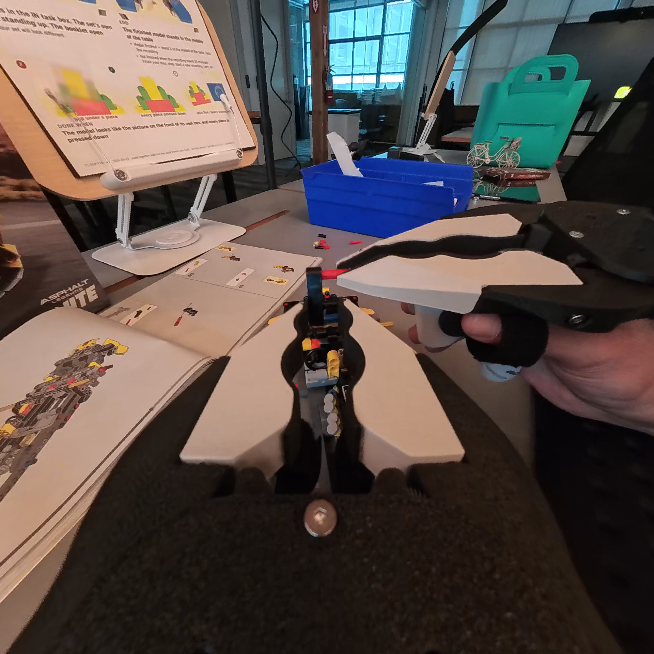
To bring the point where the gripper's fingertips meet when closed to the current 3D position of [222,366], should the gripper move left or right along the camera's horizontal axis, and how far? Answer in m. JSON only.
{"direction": "left", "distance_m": 0.034}

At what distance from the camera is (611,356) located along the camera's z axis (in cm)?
13.2

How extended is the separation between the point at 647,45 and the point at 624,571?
7.168 m

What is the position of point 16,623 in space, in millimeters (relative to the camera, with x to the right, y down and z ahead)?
(-154, 147, 136)

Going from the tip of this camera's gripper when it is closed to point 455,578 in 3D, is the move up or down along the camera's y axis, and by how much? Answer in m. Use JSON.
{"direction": "down", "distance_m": 0.054}

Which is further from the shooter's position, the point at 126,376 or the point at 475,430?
the point at 126,376

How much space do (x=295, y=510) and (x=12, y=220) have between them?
0.373m

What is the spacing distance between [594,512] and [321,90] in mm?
4841

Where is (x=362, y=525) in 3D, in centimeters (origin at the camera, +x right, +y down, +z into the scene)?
(0.6, 3.5, 4.9)

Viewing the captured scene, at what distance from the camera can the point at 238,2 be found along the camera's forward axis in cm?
373.6

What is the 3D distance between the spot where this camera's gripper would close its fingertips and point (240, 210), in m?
0.608

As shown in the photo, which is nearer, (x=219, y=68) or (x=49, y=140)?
(x=49, y=140)

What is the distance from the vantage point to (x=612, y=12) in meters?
4.024

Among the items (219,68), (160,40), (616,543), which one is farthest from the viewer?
(219,68)

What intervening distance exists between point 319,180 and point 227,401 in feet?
1.717

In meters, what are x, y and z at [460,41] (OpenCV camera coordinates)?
(0.586, -1.257, 1.207)

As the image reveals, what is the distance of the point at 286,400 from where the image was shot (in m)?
0.078

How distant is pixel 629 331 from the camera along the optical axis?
13.1 centimetres

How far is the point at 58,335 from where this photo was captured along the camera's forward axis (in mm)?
263

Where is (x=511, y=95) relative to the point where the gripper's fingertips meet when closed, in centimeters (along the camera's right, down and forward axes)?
(66.3, -81.6, 83.4)

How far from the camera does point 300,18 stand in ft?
15.975

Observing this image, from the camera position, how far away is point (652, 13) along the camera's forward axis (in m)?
3.853

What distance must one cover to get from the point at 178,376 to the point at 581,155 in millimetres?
1578

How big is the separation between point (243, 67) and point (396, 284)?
18.466 ft

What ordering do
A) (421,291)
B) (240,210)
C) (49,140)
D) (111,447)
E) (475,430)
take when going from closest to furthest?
(475,430), (421,291), (111,447), (49,140), (240,210)

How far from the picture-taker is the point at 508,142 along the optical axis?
3.317ft

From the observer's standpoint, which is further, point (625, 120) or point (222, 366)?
point (625, 120)
